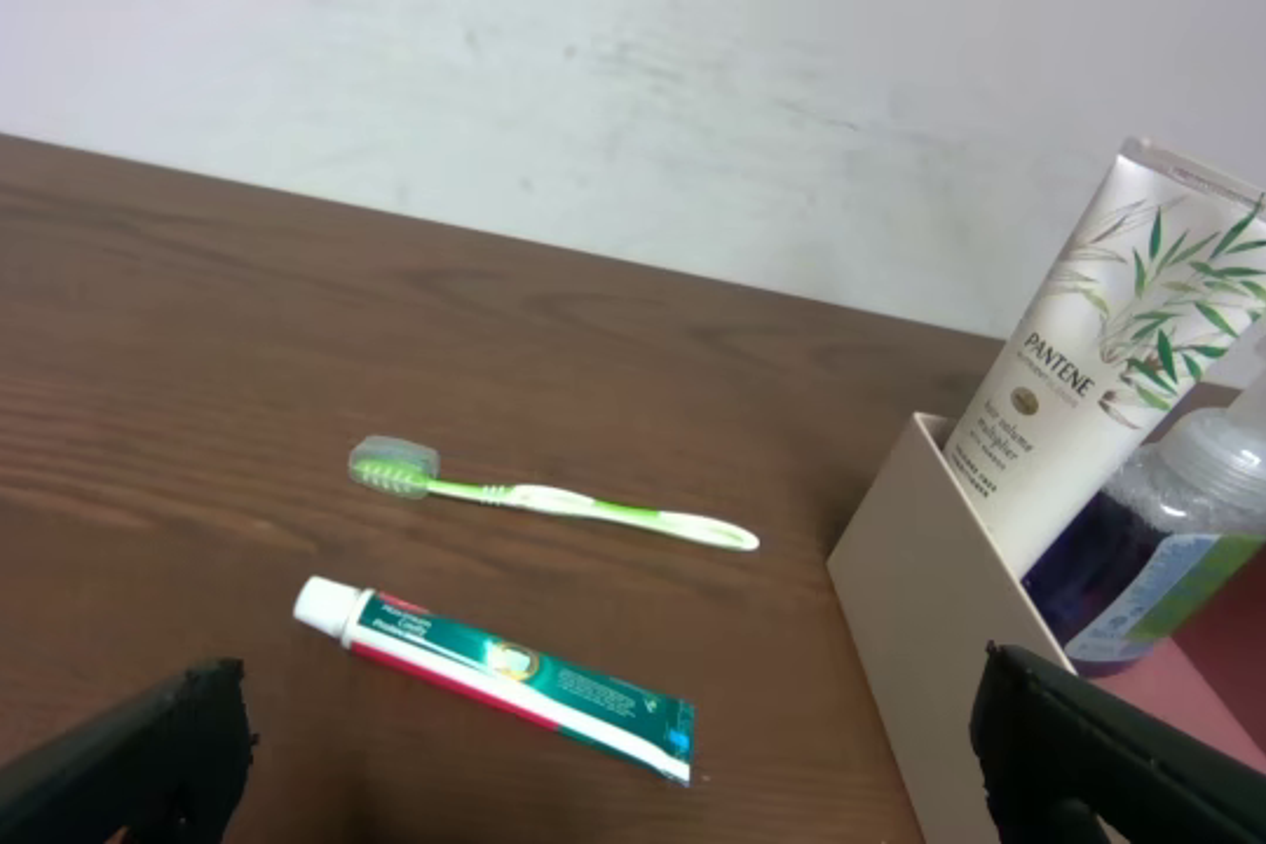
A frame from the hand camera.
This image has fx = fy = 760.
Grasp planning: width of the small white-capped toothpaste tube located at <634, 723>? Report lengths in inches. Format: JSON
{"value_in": 0.8}
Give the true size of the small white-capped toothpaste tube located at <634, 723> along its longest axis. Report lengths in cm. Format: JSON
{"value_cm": 14.4}
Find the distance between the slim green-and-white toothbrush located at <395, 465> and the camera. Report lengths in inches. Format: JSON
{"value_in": 13.1}
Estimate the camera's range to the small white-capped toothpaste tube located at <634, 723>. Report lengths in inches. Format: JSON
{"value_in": 10.2}
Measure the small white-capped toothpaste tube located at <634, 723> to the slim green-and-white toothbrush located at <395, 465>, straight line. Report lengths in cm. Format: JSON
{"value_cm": 15.1}
